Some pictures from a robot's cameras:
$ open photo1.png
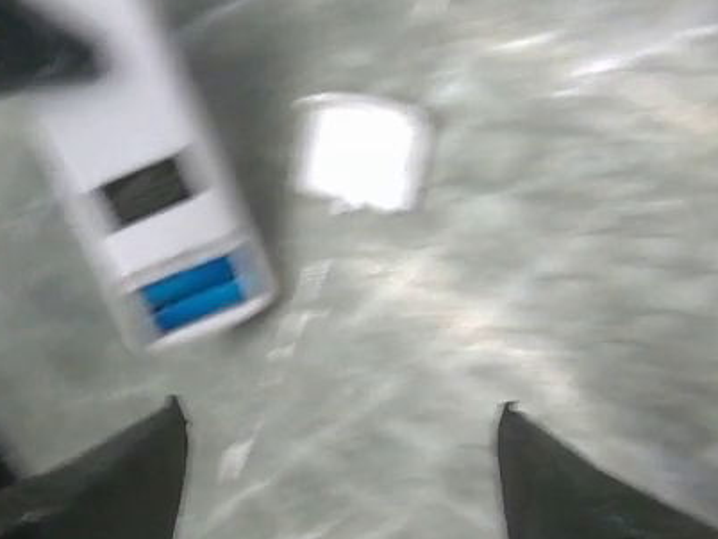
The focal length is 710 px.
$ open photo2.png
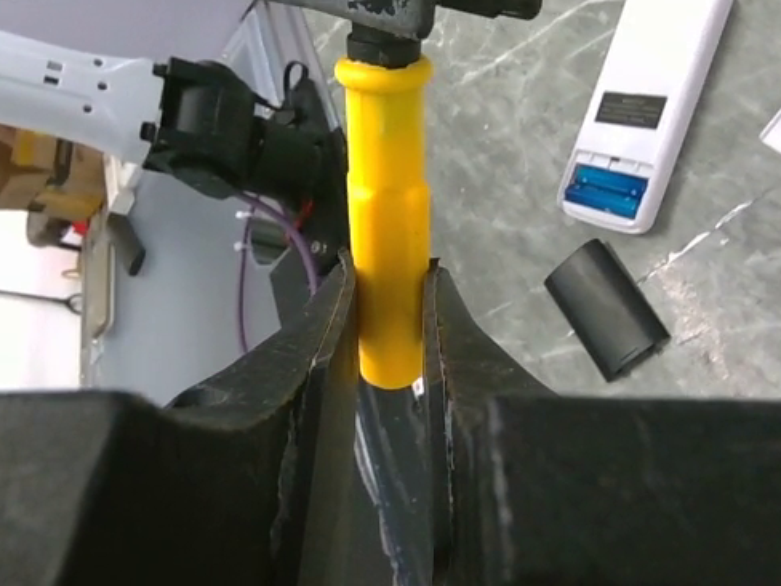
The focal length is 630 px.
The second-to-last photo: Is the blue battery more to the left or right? Left
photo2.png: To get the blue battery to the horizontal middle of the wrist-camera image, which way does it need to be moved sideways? Left
